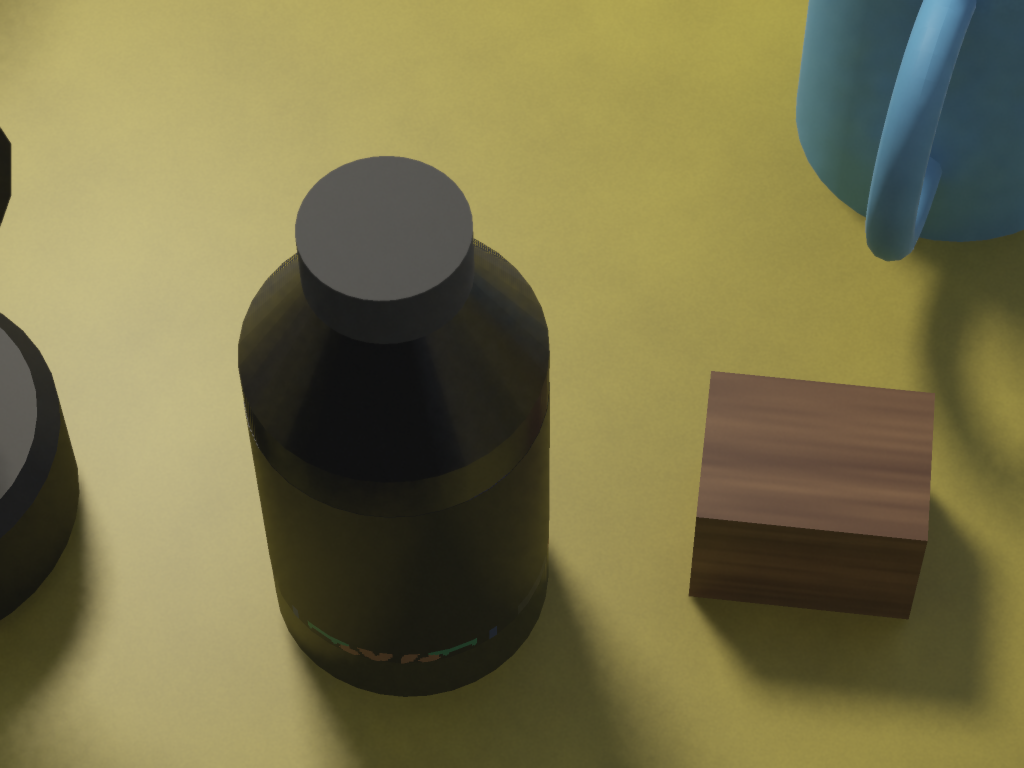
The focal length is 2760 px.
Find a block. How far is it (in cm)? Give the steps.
Location: (813, 495)
Edge pixels: (699, 484), (928, 507)
Apparent span = √((928 - 699)² + (507 - 484)²) = 230 px
Real span ≈ 4.5 cm
Distance from the camera = focal length × real span / apparent span = 2760 × 4.5 / 230 = 54.0 cm
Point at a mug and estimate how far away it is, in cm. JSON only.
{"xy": [968, 127], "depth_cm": 57.6}
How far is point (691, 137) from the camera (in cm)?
62.7
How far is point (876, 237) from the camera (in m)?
0.556
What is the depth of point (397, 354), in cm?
47.0
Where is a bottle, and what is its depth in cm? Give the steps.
Location: (400, 434)
Edge pixels: (248, 426), (549, 426)
Apparent span = 549 - 248 = 301 px
Real span ≈ 5.5 cm
Distance from the camera = focal length × real span / apparent span = 2760 × 5.5 / 301 = 50.4 cm
